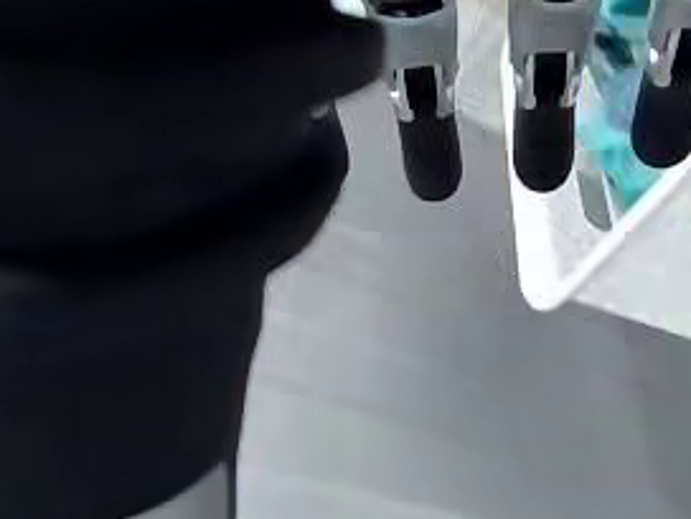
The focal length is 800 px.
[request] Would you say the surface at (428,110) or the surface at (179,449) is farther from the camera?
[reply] the surface at (428,110)
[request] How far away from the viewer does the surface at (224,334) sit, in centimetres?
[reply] approx. 6.9 cm
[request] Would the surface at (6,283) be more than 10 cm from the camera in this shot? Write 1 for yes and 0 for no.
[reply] 0
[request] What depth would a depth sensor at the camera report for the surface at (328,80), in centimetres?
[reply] approx. 6.4 cm
